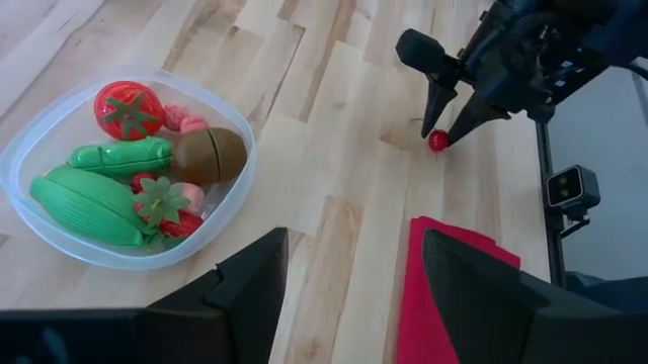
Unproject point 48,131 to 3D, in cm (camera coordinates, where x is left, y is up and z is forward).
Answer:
(26.0, 5.0, 30.2)

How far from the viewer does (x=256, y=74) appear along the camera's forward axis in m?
0.432

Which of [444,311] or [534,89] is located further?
[534,89]

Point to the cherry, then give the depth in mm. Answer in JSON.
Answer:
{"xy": [437, 141], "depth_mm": 427}

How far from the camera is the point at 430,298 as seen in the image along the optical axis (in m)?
0.348

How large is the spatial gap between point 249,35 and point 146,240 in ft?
1.066

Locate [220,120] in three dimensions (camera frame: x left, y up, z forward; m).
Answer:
(0.124, 0.075, 0.381)

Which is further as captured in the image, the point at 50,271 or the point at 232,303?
the point at 50,271

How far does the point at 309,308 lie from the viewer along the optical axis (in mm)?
315

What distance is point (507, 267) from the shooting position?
7.7 centimetres

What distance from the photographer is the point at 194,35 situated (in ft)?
1.404

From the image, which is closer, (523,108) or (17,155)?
(17,155)

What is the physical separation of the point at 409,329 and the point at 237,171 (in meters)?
0.233

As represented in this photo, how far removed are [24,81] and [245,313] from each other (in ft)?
1.342

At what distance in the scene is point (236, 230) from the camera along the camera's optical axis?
327mm

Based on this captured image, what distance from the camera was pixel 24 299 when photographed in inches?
9.78

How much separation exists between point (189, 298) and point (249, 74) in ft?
1.346

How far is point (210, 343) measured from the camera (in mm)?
52
